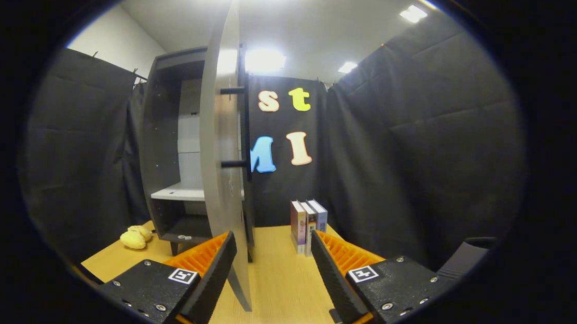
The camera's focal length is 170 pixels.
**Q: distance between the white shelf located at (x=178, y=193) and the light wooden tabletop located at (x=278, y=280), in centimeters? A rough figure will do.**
My estimate is 50 cm.

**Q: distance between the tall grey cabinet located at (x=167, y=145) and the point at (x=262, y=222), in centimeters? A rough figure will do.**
My estimate is 91 cm.

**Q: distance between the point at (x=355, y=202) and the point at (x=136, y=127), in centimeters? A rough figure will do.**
My estimate is 167 cm.

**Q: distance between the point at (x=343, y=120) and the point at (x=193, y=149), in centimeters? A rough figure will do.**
My estimate is 107 cm.

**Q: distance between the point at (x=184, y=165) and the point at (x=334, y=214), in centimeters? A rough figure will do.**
My estimate is 111 cm.

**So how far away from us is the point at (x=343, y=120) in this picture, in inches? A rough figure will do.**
About 49 in.

